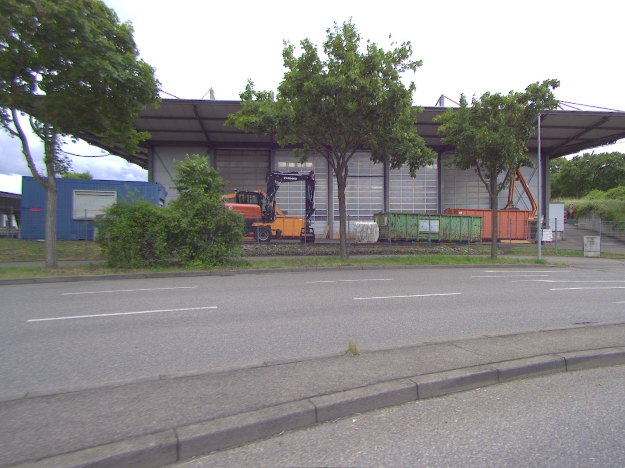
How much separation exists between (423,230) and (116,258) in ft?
55.9

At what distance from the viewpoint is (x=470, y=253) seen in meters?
19.3

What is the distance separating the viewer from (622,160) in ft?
194

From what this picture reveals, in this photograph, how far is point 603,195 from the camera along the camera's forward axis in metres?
49.2

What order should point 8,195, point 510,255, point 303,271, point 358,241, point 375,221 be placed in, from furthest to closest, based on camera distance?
point 8,195 → point 375,221 → point 358,241 → point 510,255 → point 303,271

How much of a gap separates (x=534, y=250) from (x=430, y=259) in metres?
6.28

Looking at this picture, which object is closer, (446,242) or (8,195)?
(446,242)

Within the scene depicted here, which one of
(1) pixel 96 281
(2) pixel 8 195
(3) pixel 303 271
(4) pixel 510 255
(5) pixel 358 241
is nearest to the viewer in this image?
(1) pixel 96 281

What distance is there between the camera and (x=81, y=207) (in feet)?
55.5

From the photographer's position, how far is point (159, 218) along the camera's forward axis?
1380cm

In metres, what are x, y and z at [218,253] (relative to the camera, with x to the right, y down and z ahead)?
(-3.60, 0.72, 15.02)

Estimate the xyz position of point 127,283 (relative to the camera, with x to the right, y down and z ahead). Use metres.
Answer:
(-5.08, 1.31, 10.74)

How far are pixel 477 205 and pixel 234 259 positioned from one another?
2695 cm

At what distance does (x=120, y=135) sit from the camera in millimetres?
15670

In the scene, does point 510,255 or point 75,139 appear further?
point 510,255

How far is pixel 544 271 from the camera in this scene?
13922 mm

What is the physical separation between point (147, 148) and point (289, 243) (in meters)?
17.8

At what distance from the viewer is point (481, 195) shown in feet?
114

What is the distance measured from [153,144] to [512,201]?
32.0 metres

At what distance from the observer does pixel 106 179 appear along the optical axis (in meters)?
19.7

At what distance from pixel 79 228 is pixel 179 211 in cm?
826

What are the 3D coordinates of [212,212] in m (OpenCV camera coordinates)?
(-4.08, -0.85, 15.96)

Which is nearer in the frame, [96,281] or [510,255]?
[96,281]
